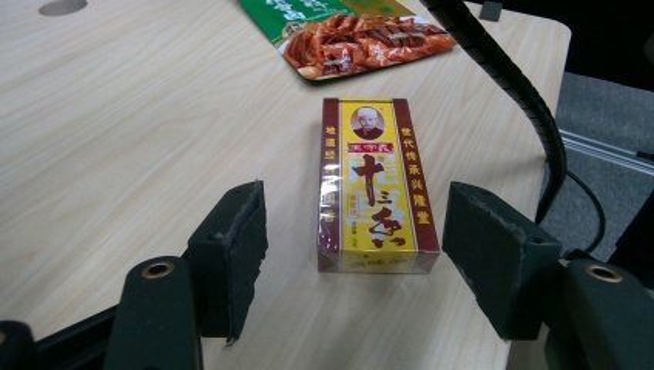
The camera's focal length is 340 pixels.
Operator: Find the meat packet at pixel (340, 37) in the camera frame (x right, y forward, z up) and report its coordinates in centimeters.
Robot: [1.2, 31.1, 13.8]
